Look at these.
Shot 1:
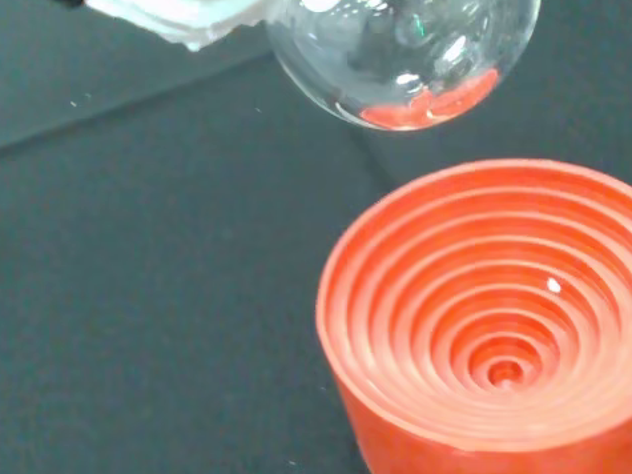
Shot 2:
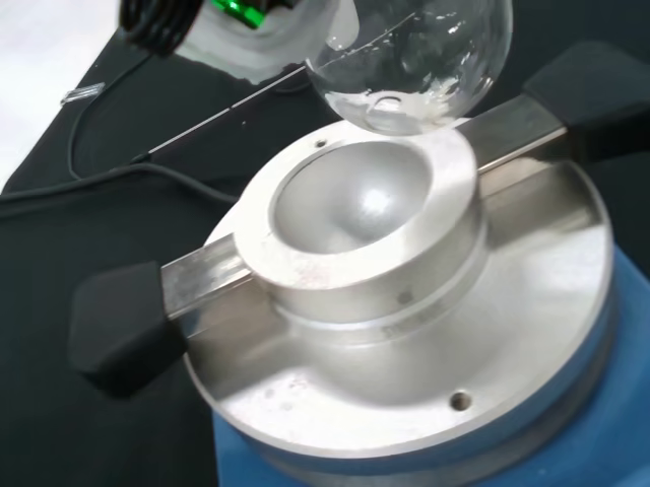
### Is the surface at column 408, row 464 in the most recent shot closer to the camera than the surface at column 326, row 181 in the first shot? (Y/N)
Y

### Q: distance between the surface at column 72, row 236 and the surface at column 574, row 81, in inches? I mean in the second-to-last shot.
8.6 inches

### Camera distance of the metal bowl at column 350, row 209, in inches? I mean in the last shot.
7.9 inches

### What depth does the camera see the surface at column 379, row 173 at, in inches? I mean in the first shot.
12.9 inches

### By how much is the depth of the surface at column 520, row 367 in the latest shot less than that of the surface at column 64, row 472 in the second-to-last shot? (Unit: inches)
3.8 inches

